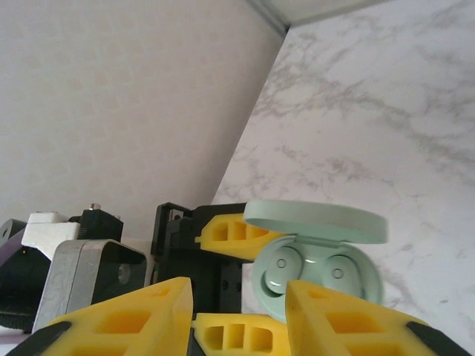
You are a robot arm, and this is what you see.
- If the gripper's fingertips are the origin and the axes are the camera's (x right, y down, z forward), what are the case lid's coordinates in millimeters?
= (32, -21, 11)
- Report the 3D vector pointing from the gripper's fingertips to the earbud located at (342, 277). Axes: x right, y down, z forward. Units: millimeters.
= (43, 5, 28)
